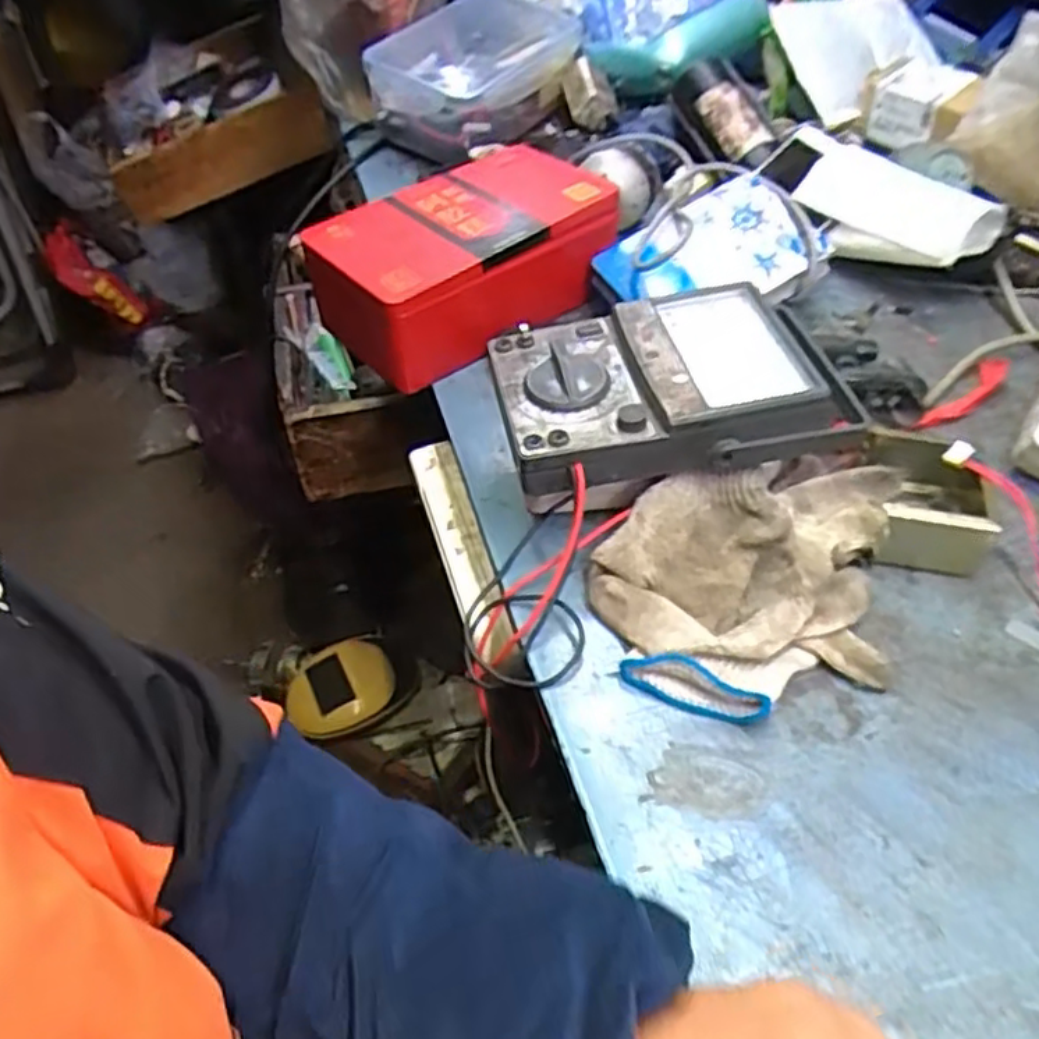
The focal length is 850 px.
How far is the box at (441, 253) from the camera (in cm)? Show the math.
Opposite edges: (320, 317), (617, 193)
Actual span ~ 23.3 cm
Apparent span = sqrt((617 - 320)**2 + (317 - 193)**2) = 322 px
Depth = focal length * actual span / apparent span = 850 * 23.3 / 322 = 61.5 cm
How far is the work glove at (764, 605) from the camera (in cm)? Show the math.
Opposite edges: (585, 589), (869, 589)
Actual span ~ 14.7 cm
Apparent span = 869 - 585 = 284 px
Depth = focal length * actual span / apparent span = 850 * 14.7 / 284 = 44.0 cm
